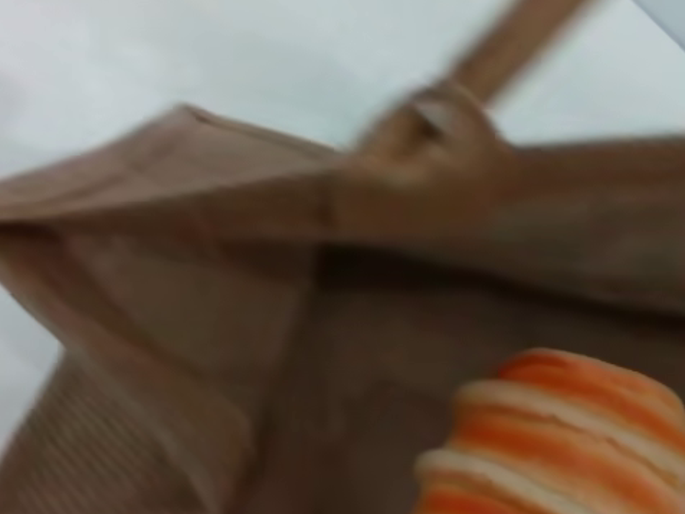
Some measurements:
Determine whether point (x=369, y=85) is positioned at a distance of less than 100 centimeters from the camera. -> yes
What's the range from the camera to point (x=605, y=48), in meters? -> approximately 0.501 meters
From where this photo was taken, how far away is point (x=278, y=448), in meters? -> approximately 0.287 meters
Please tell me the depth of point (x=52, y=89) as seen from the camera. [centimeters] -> approximately 40.6 centimeters
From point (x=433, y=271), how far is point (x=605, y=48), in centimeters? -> approximately 22.9 centimeters
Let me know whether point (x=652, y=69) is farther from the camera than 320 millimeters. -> yes
